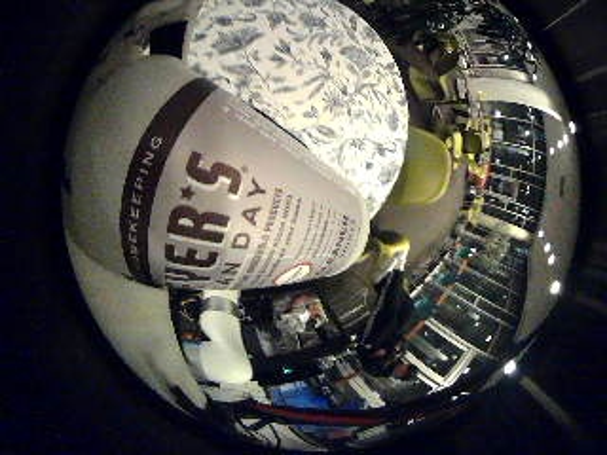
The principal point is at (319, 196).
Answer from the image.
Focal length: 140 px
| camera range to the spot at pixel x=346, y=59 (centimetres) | 32.4 |
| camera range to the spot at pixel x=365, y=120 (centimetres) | 39.1 |
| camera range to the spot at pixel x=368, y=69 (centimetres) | 35.9 |
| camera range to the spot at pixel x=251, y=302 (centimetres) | 100.5 |
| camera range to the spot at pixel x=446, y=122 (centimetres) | 202.7 |
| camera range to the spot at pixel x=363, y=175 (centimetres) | 42.6 |
